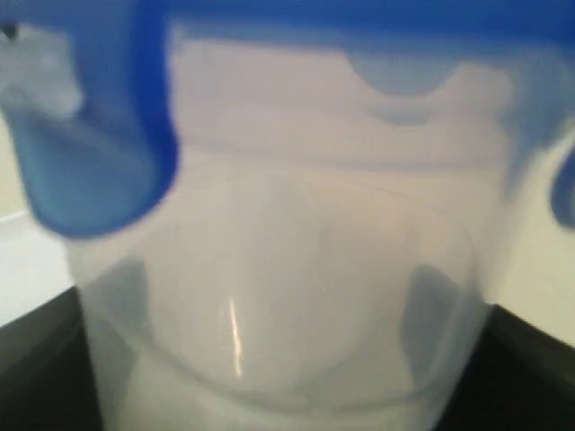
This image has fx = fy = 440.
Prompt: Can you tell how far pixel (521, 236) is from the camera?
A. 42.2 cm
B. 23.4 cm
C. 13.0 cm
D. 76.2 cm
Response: B

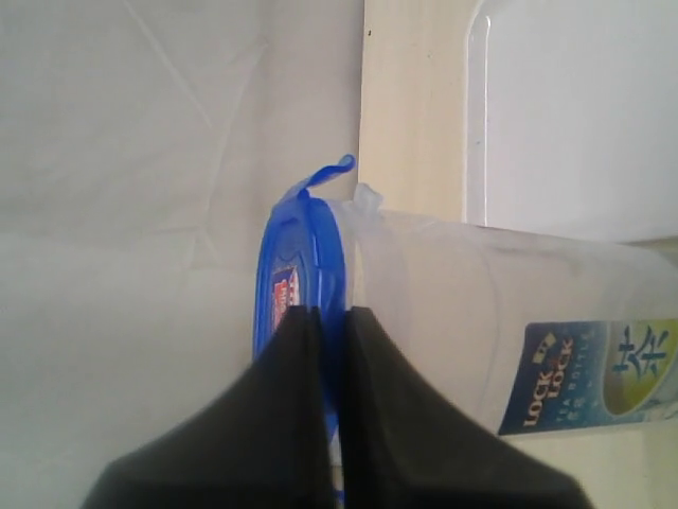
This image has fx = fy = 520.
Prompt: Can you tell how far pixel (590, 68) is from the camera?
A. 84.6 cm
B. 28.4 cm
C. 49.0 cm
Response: B

